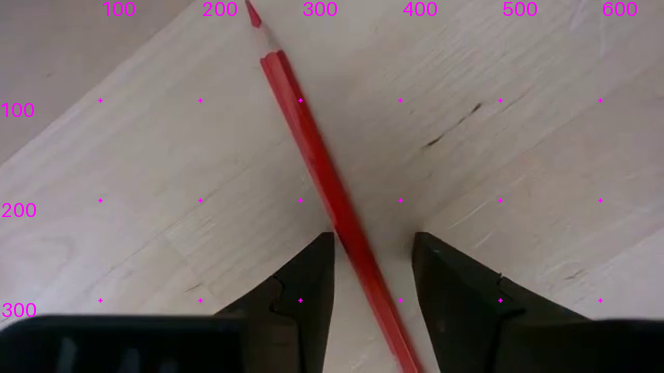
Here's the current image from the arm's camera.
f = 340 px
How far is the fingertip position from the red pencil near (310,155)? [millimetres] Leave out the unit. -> 38
